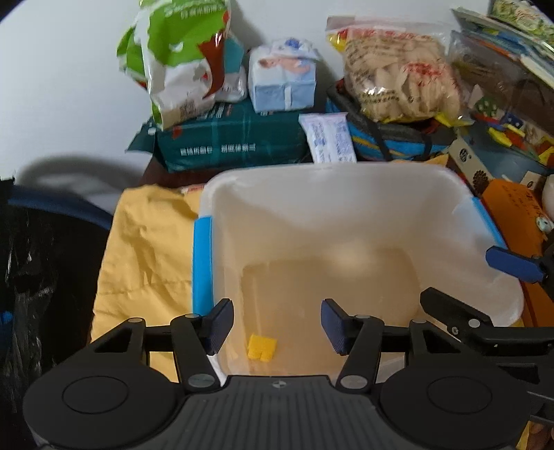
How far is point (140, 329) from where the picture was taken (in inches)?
3.29

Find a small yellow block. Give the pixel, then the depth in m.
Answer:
(262,347), 0.265 m

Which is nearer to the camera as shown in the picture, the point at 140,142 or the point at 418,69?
the point at 418,69

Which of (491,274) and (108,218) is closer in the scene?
(491,274)

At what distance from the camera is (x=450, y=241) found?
0.822 ft

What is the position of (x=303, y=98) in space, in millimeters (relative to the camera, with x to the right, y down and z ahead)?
(46, -245, 378)

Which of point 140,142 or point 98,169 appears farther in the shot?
point 98,169

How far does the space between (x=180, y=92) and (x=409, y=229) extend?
39.3 centimetres

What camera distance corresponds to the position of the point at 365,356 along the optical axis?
0.07 meters

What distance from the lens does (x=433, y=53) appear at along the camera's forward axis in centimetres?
30.4

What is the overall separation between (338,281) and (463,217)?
17.3 centimetres

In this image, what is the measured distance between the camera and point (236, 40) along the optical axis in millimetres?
336

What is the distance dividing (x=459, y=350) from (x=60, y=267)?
0.72m

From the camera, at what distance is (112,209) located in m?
0.81

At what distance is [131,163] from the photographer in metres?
0.66

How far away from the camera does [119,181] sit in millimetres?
706

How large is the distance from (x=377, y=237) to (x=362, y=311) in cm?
9.7

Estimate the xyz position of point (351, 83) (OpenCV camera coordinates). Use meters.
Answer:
(0.132, -0.284, 0.373)
